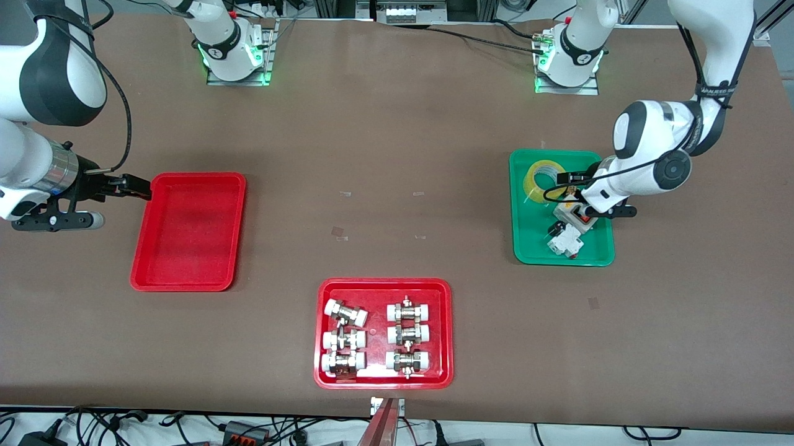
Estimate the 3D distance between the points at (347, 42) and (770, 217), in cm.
133.9
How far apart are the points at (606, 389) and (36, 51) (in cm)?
123.4
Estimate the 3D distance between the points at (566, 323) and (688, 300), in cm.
33.1
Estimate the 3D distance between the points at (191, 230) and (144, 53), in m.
0.652
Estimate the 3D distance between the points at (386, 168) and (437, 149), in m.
0.161
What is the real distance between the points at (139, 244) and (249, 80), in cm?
59.5
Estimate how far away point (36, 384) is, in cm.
98.4
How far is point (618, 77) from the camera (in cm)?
127.6
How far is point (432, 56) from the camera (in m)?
1.290
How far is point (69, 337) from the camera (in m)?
1.016
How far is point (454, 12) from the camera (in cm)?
237.6
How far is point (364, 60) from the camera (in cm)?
128.7
